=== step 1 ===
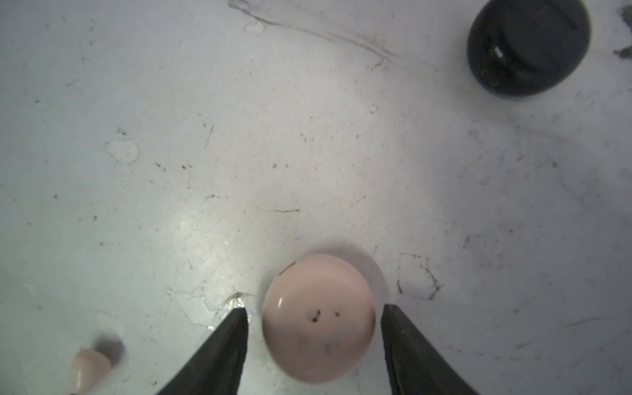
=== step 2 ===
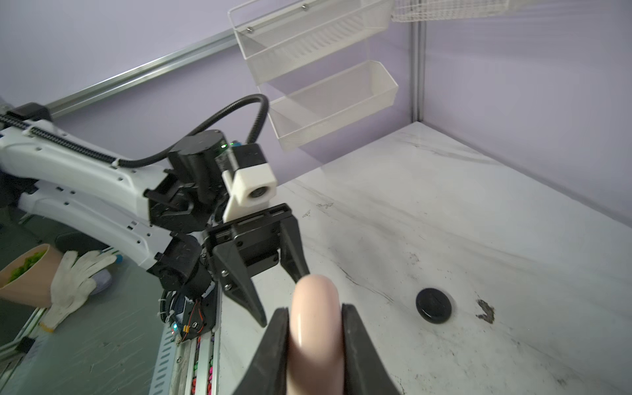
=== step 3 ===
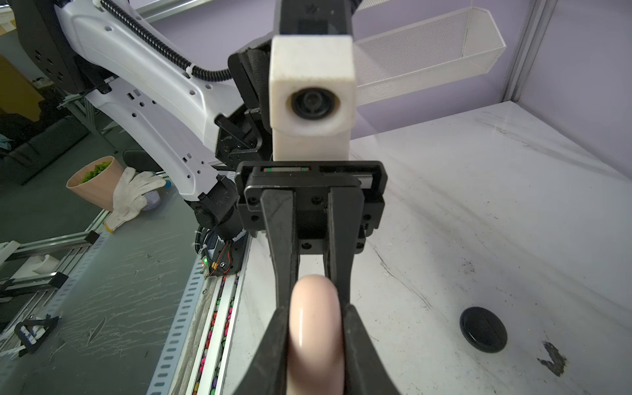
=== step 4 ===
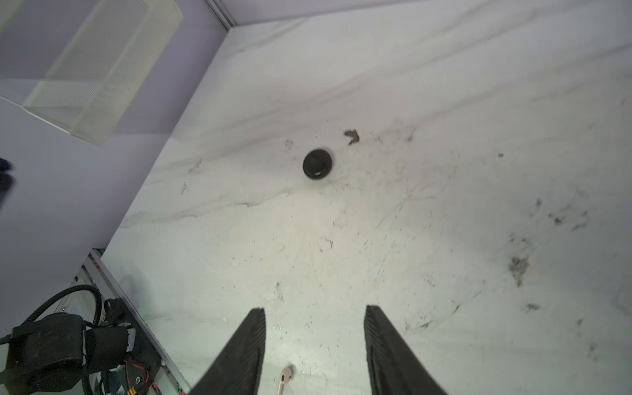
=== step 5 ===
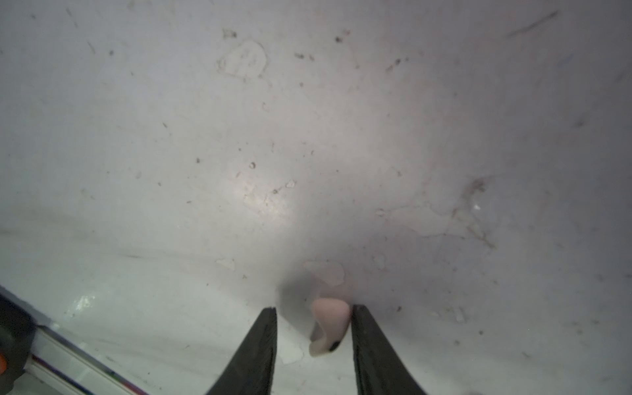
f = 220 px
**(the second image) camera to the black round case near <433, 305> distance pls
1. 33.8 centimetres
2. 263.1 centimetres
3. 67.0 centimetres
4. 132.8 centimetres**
1.

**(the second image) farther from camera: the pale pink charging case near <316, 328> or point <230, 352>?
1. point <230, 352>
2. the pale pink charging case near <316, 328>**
1.

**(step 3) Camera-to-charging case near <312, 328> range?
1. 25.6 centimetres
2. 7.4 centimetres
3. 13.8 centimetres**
2.

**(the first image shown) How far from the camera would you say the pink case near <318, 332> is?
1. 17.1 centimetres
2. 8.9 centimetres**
2.

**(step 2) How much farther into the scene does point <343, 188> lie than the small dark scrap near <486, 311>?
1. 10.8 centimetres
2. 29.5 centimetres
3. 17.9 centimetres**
2.

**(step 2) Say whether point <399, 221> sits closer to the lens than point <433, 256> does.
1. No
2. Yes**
1.

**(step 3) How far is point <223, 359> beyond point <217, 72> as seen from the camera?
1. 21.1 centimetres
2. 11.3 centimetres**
2.

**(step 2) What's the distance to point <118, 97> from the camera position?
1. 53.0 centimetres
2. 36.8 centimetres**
1.

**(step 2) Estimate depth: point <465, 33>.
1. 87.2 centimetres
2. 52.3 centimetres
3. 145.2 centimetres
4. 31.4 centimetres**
2.

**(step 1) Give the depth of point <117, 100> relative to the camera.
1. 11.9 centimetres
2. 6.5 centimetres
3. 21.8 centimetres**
1.

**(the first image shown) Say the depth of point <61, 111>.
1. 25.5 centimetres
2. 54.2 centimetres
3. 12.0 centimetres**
3.

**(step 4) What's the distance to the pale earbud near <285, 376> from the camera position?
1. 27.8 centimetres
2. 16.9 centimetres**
1.

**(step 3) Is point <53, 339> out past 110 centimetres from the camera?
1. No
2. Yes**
1.

